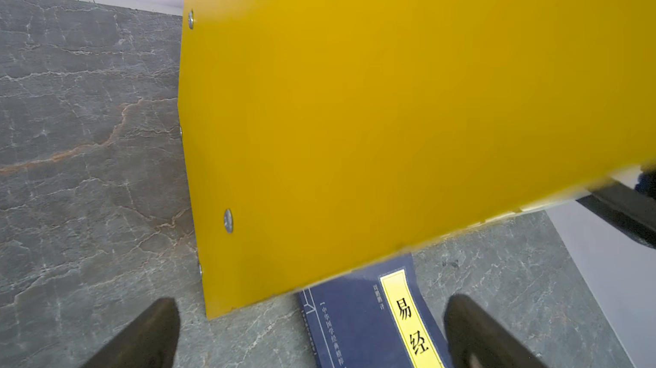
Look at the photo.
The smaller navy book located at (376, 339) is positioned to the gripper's right.
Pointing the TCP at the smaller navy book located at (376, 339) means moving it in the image down.
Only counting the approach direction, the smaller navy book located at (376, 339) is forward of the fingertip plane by 99 mm.
